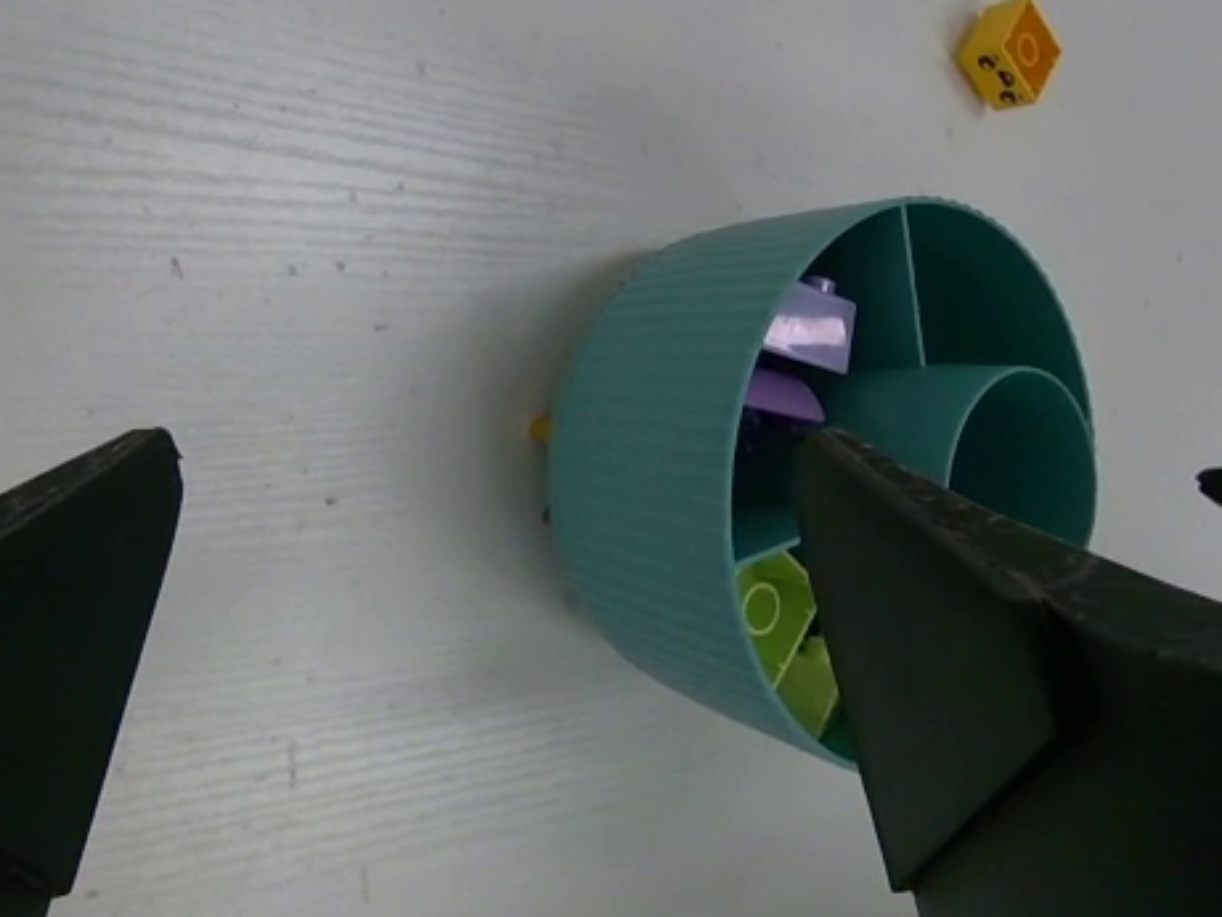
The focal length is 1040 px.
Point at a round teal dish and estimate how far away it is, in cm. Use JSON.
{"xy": [968, 388], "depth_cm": 23.9}
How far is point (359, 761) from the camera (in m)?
0.281
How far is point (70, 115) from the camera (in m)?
0.244
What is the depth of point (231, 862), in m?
0.262
